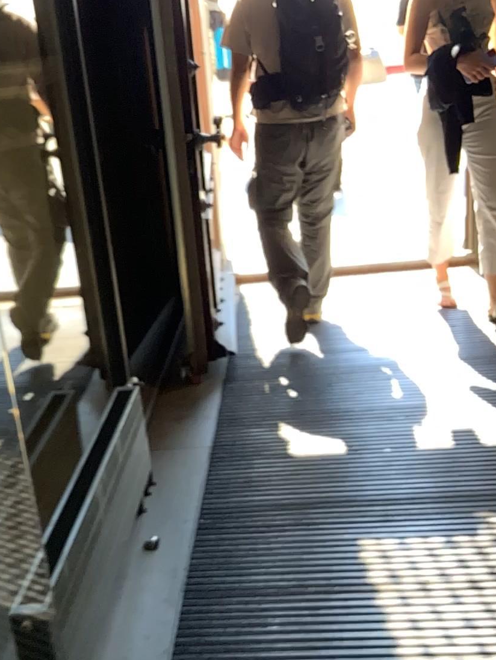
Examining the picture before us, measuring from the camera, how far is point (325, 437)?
3.34 m

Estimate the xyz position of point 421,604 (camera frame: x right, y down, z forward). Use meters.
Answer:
(0.43, 0.68, 2.39)

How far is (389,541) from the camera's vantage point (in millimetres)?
2686

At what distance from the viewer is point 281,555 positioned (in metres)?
2.68

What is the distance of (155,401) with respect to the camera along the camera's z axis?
148 inches

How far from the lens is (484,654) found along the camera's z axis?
7.19 ft

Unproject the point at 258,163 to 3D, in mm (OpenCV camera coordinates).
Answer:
(43, -710, 4166)

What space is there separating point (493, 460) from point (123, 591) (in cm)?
127

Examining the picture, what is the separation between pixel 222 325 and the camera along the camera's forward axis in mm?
4057

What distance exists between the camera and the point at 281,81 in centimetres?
406

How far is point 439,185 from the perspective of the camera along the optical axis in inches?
170

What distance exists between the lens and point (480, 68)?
420 centimetres

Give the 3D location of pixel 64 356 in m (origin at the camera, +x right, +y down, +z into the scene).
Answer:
(-0.78, 0.11, 4.07)

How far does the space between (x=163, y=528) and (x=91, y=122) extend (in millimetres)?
1376

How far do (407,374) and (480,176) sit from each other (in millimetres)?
1009
